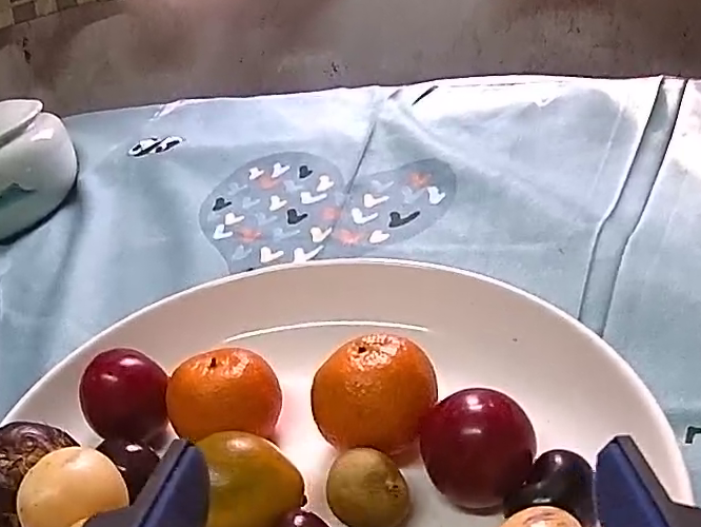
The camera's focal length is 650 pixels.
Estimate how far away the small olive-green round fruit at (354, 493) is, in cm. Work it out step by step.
Real size ~ 2.8 cm
Edges: (324, 493), (409, 493)
Size in the image = 409 - 324 = 85 px
Depth = focal length * real size / size in the image = 650 * 2.8 / 85 = 21.4 cm
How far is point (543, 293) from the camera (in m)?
0.30
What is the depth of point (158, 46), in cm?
105.1
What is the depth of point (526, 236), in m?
0.34
